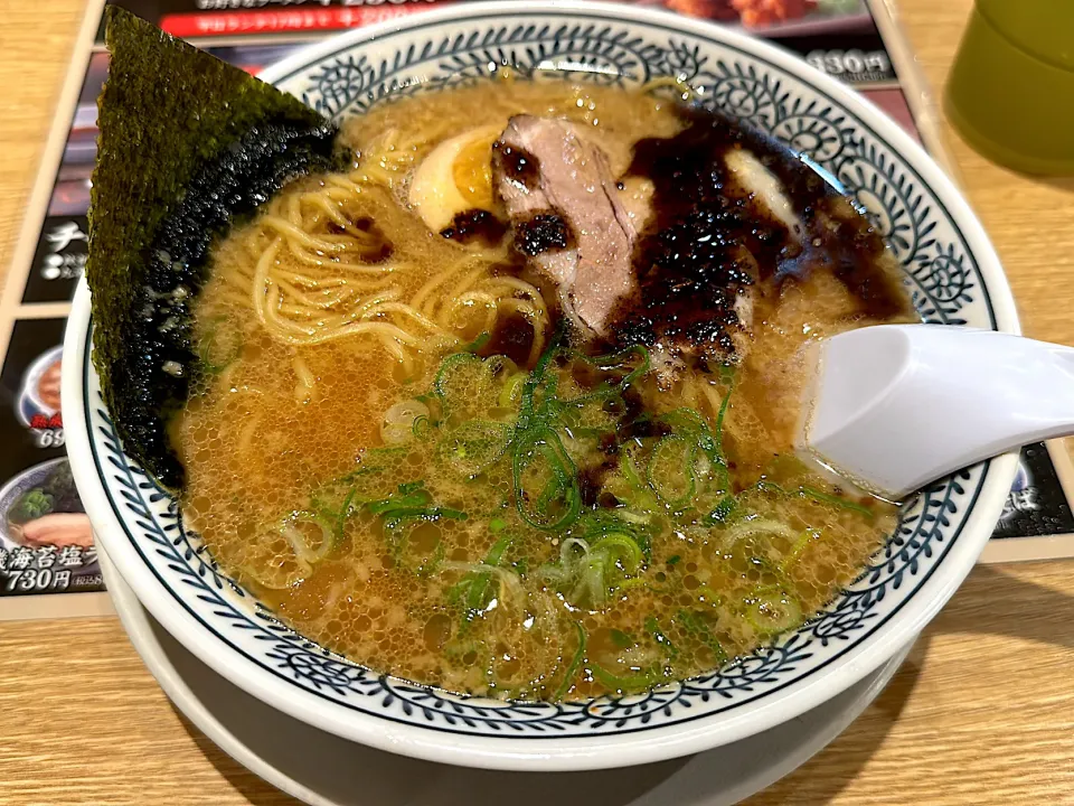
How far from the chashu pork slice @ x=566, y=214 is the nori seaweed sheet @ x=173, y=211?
around 9.3cm
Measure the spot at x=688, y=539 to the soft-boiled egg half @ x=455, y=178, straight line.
around 11.4cm
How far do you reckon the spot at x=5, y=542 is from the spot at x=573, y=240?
around 14.8cm
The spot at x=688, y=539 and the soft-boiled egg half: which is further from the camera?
the soft-boiled egg half
